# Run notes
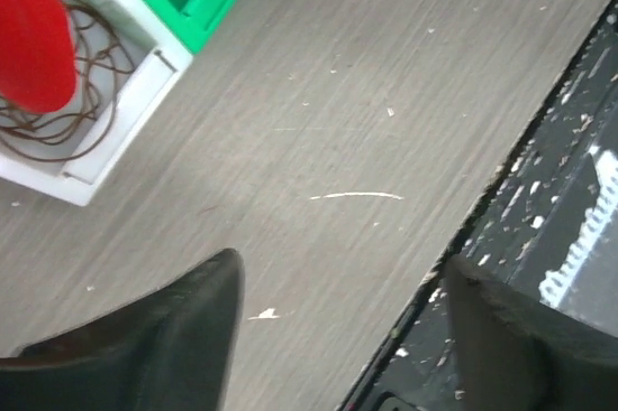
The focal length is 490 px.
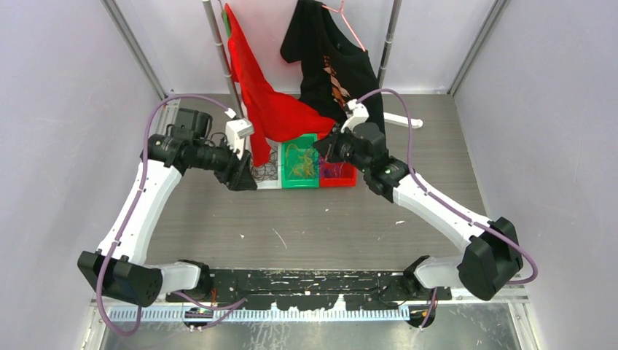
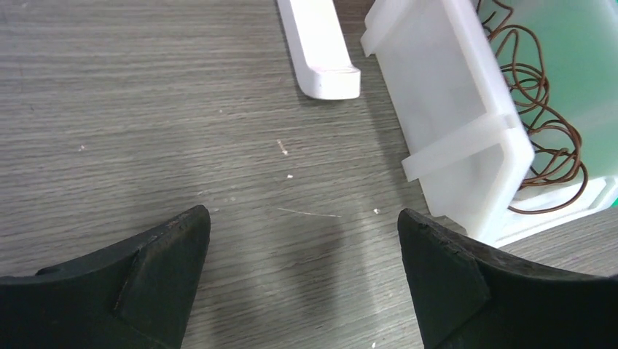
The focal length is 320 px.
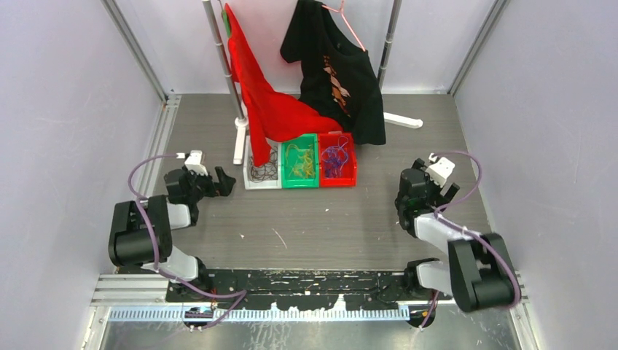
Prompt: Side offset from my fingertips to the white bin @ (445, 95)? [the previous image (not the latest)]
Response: right 7.4 centimeters

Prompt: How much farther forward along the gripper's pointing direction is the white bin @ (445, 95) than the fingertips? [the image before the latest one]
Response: 5.5 centimeters

